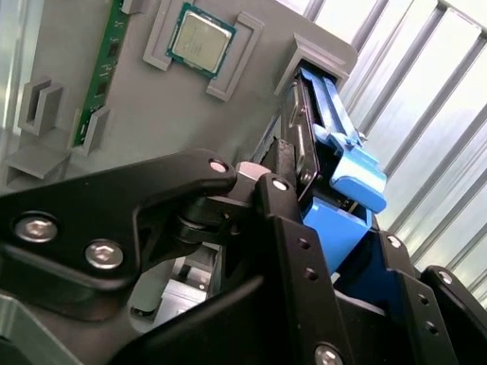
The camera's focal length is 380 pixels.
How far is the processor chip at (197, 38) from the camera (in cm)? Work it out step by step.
Physical span ~ 3.6 cm
Edges: (175, 28), (225, 52)
Span in pixels = sqrt((225 - 175)**2 + (52 - 28)**2) = 55 px
Distance = focal length * physical span / span in pixels = 380 * 3.6 / 55 = 24.9 cm
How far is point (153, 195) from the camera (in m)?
0.087
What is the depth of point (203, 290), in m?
0.386
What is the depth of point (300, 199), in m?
0.126
